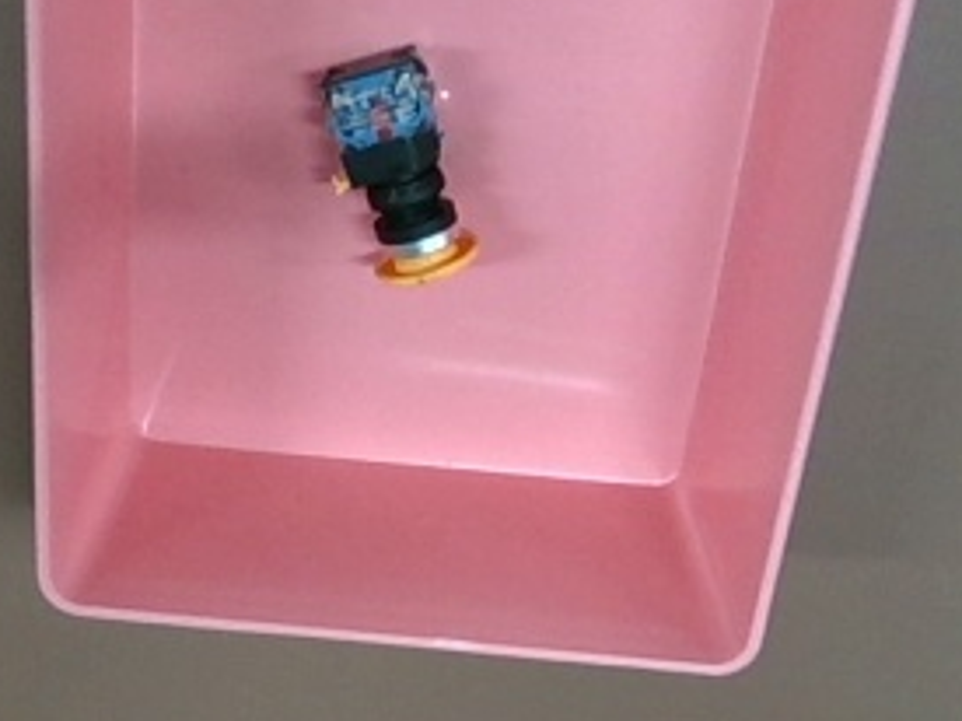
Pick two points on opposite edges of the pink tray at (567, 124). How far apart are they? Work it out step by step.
Real size ≈ 24.2 cm
Opposite edges: (31, 83), (875, 149)
Apparent size = √((875 − 31)² + (149 − 83)²) = 847 px
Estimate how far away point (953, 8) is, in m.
0.458
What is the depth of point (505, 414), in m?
0.530
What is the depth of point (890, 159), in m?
0.480
